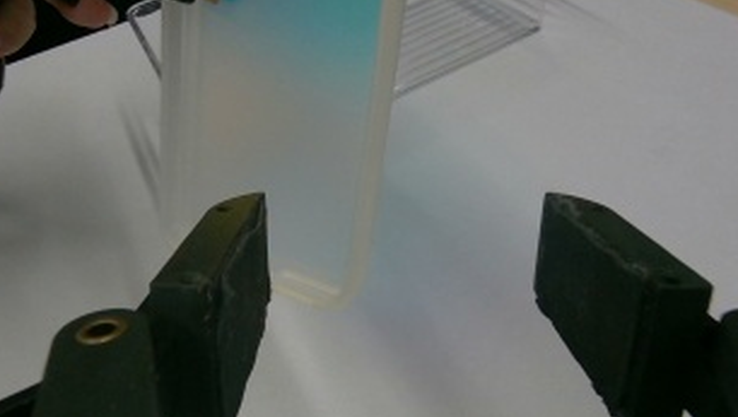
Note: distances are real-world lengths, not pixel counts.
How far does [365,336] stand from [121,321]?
0.170 m

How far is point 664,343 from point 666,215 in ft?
0.684

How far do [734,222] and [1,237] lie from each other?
1.262 ft

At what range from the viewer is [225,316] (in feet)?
0.237

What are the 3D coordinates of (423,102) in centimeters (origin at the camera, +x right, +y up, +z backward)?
(3.4, 6.7, -33.0)

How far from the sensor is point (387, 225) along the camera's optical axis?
0.268 m

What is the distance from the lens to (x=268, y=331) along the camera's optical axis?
9.30 inches

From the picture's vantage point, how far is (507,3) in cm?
39.3

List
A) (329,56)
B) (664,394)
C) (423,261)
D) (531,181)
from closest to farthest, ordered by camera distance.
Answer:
(664,394) → (329,56) → (423,261) → (531,181)

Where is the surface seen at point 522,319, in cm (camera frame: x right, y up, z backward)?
(6.5, -4.7, -22.5)

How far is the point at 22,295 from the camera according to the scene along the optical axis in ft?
0.878

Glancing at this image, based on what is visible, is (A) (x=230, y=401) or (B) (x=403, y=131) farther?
(B) (x=403, y=131)

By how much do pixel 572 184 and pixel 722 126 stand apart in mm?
93

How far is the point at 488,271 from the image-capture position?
0.797 ft

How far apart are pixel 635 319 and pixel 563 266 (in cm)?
1.8

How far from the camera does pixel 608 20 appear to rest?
36.3cm

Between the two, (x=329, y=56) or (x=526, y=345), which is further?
(x=526, y=345)

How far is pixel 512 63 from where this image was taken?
34.4 cm

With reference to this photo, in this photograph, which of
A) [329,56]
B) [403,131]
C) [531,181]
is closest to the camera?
[329,56]

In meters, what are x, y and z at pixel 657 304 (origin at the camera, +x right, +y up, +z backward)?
(0.037, -0.013, -0.069)

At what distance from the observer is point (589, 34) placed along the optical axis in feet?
1.163

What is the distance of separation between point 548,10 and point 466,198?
0.195 meters

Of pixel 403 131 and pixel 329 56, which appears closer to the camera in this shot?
pixel 329 56
